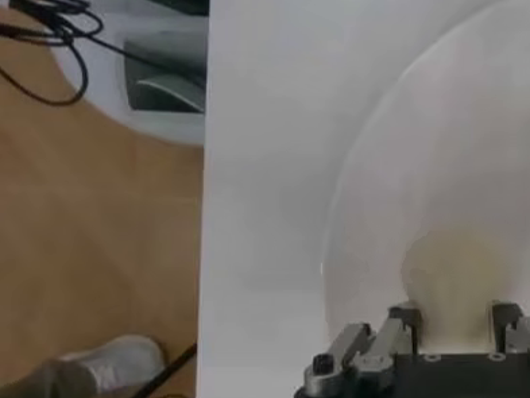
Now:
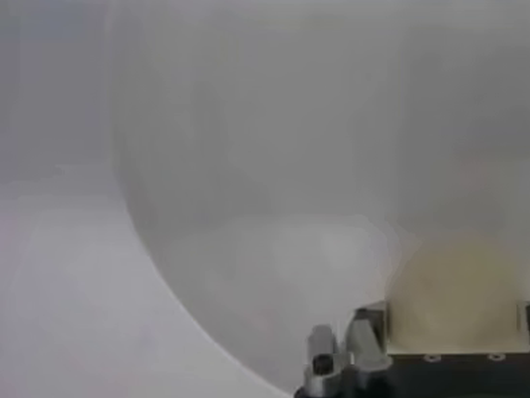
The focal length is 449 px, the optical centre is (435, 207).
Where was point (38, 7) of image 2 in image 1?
[267, 181]
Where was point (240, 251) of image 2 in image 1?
hidden
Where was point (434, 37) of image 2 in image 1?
out of view
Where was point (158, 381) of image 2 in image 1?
out of view
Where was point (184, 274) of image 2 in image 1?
out of view
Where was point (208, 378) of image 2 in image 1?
out of view
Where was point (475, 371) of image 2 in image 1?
on the gripper
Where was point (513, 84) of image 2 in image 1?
out of view
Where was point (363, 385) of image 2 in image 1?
on the gripper
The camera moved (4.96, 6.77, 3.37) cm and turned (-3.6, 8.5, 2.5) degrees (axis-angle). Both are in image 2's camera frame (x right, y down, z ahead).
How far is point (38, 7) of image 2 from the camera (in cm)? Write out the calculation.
In image 1: (267, 181)
Lens distortion: small
Corrected for the turn = (267, 181) rotated by (3.6, -8.5, -2.5) degrees = (183, 159)
Shift in y = 159 - 7 = 152 px
Pixels from centre = 159 - 207 = -48 px
Depth = (focal length × move down - pixels from centre × move ahead) / shift = (449 × 6.77 - (-48) × 3.37) / 152 = (3039.73 - (-161.76)) / 152 = 3201.49 / 152 = 21.1 cm
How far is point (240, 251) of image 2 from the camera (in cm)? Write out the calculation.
In image 1: hidden, so can't triangulate
Estimated depth ≈ 22.9 cm
